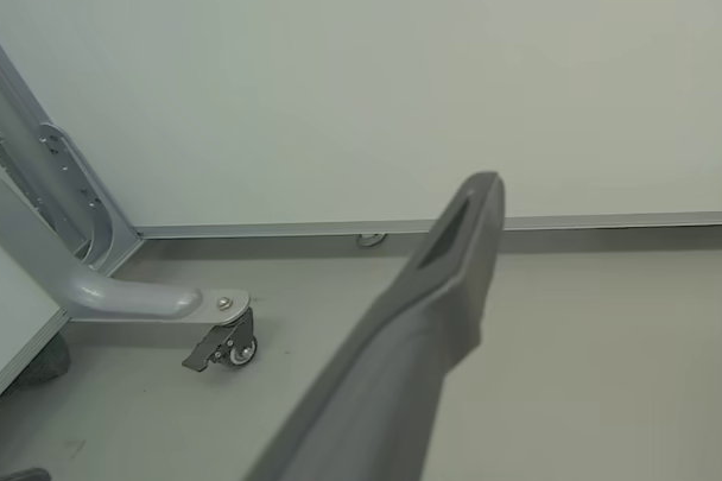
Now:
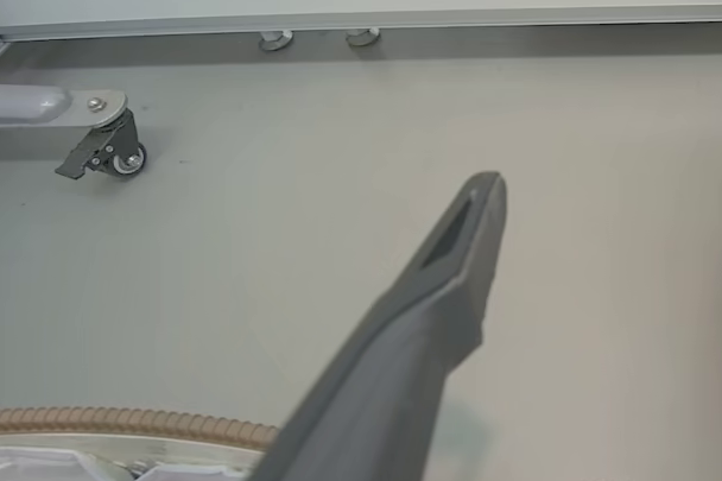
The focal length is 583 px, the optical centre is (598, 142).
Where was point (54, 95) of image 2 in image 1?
[188, 294]
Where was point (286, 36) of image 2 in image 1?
[380, 236]
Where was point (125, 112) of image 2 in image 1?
[247, 310]
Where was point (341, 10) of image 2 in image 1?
[435, 217]
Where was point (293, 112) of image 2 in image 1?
hidden
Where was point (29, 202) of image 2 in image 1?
[148, 389]
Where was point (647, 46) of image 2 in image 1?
[700, 243]
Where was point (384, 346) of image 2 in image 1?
on the gripper
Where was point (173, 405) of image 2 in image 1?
out of view
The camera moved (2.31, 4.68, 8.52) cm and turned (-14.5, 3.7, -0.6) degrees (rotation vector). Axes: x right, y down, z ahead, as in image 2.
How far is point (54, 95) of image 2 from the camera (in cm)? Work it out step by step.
In image 1: (188, 294)
Lens distortion: too large to triangulate
Depth by eye ~ 52.0 cm
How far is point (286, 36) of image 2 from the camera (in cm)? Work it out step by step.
In image 1: (380, 236)
Lens distortion: small
With the camera's turn undone = (380, 236) rotated by (14.5, -3.7, 0.6) degrees = (338, 85)
Disparity in x = 338 - 286 = 52 px
Pixels from centre = 338 - 598 = -260 px
Depth = (focal length * move right - pixels from centre * move ahead) / disparity = (583 * 2.31 - (-260) * 8.52) / 52 = (1346.73 - (-2215.2)) / 52 = 3561.93 / 52 = 68.5 cm
